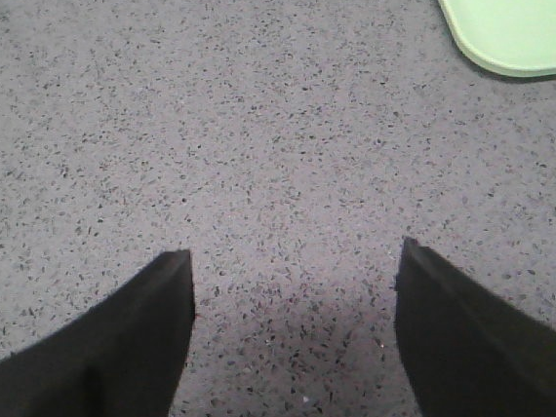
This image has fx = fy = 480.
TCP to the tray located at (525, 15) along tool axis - 216 mm
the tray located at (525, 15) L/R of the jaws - Right
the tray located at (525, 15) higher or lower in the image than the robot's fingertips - Higher
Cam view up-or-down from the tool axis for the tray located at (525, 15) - Up
